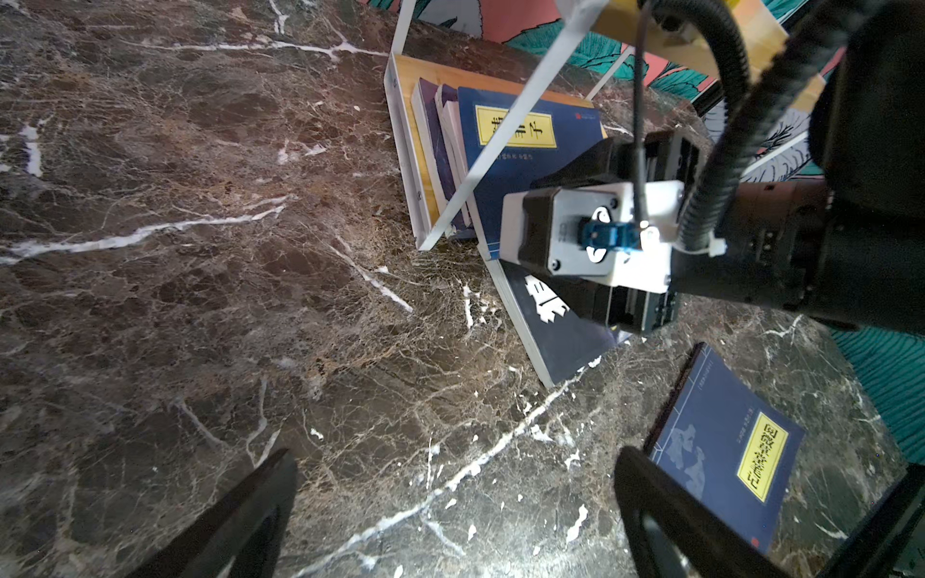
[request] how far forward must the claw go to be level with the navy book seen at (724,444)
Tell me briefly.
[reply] Still 16.7 centimeters.
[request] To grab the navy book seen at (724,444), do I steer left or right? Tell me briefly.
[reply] Should be right.
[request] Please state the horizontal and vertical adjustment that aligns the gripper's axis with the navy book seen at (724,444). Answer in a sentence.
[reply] It's 28.8 centimeters right and 21.0 centimeters down in the gripper's frame.
